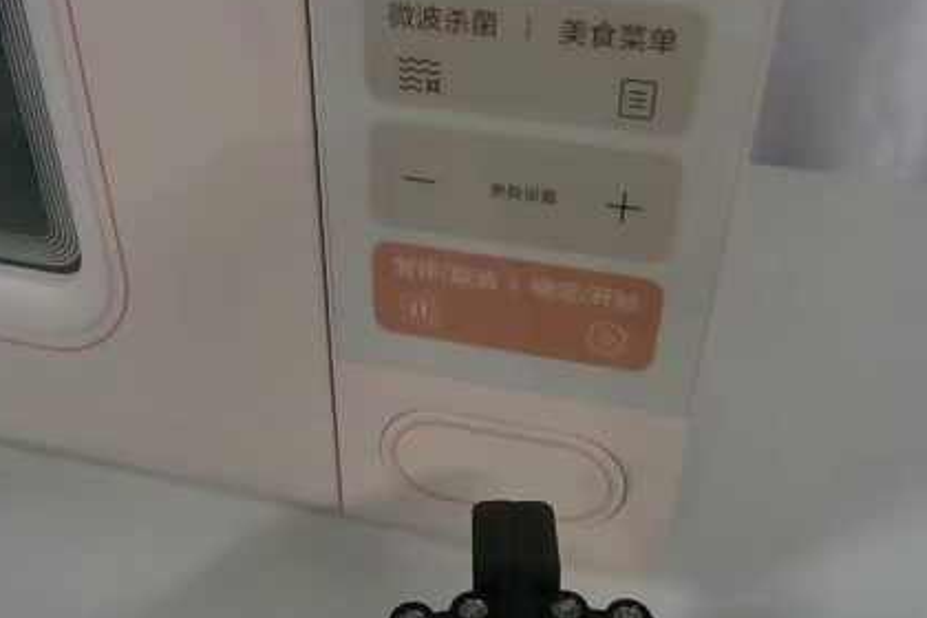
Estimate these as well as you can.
the orange key seen at x=515, y=310 estimated length - 2.4 inches
Distance (the orange key seen at x=515, y=310, the button seen at x=506, y=469) - 1.9 inches
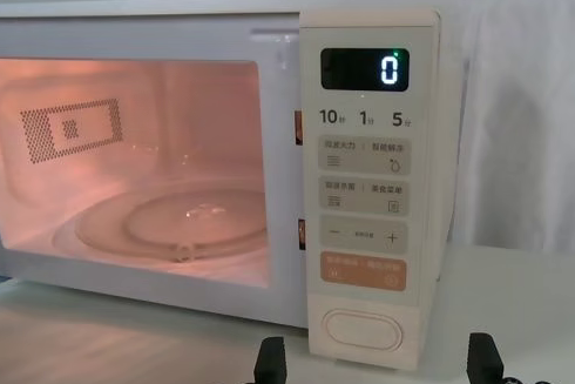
the button seen at x=362, y=329 estimated length - 2.2 inches
